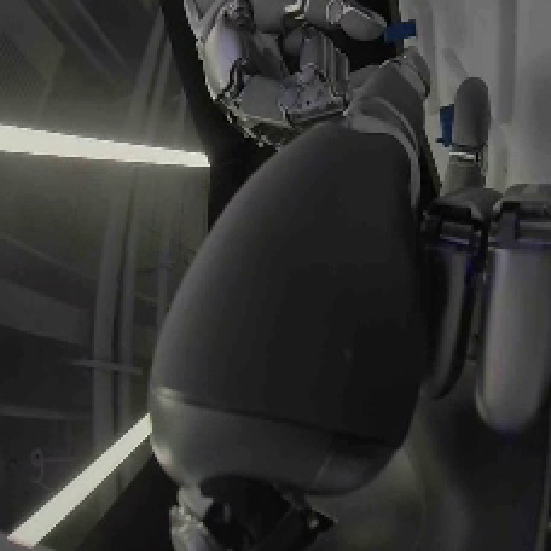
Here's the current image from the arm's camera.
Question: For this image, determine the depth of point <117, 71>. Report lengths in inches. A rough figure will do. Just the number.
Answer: 88

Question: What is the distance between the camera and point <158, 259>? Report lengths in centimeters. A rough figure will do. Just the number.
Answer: 238

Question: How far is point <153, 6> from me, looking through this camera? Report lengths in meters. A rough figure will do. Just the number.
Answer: 2.38

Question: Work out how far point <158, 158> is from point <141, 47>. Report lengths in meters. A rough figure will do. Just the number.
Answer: 1.04

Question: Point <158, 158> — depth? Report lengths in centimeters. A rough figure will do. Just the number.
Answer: 193

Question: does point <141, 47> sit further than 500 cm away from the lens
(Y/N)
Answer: N

